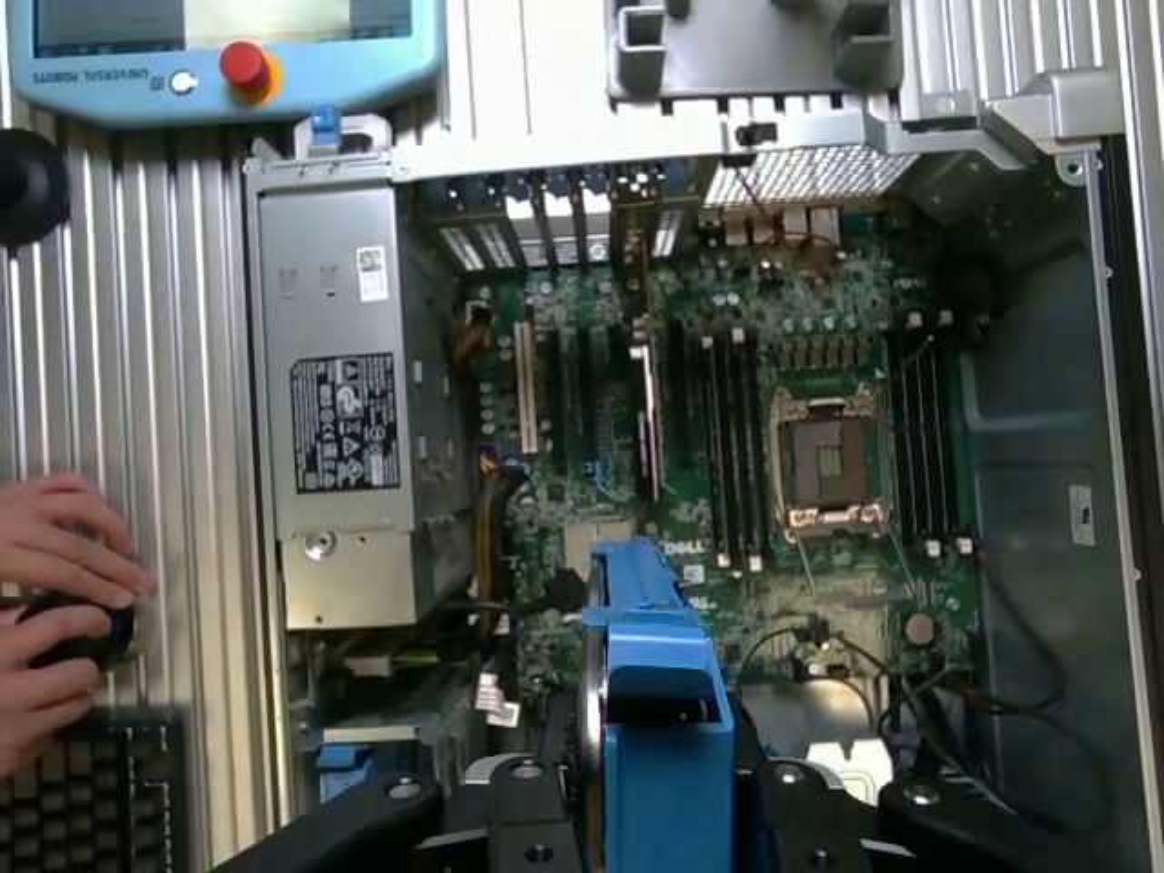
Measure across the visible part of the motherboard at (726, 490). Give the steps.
Actual size ≈ 29.0 cm
Edges: (705, 230), (740, 663)
Size in pixels = sqrt((740 - 705)^2 + (663 - 230)^2) = 434 px
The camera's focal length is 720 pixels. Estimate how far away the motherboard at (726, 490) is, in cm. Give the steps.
Distance from the camera = focal length * actual size / size in pixels = 720 * 29.0 / 434 = 48.1 cm
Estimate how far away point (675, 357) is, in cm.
47.7
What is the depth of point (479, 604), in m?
0.391
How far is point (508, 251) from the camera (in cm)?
44.6
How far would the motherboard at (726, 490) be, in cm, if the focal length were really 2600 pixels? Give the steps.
Distance from the camera = focal length * actual size / size in pixels = 2600 * 29.0 / 434 = 173.7 cm
